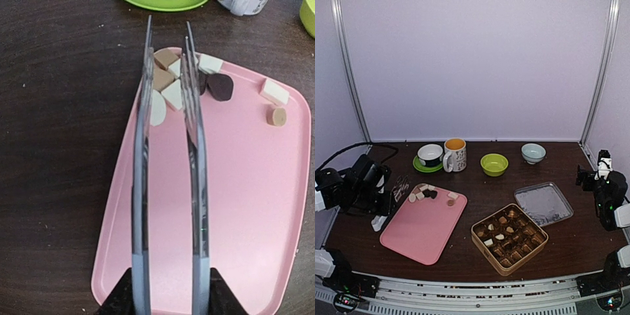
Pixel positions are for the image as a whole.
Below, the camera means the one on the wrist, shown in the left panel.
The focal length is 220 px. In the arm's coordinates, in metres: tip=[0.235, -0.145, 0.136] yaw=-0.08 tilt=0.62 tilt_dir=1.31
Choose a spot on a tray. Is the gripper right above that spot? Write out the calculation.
Tray: pixel (248, 197)
Going straight down, the gripper lands at: (155, 237)
Offset right in the image ≈ 0.103 m
Offset up in the image ≈ 0.040 m
Image right, in the arm's axes = (cos(yaw), sin(yaw)) = (cos(-0.08), sin(-0.08)) = (0.997, -0.080)
Image up, in the arm's axes = (-sin(yaw), cos(yaw)) = (0.080, 0.997)
Move = offset right * image right + offset up * image up = 0.103 * (0.997, -0.080) + 0.040 * (0.080, 0.997) = (0.106, 0.032) m
Goal = tip + move = (0.235, -0.145) + (0.106, 0.032) = (0.341, -0.113) m
Length of the move = sqrt(0.106^2 + 0.032^2) = 0.111 m
Lined up (within 0.02 m)? 0.111 >= 0.02, so no
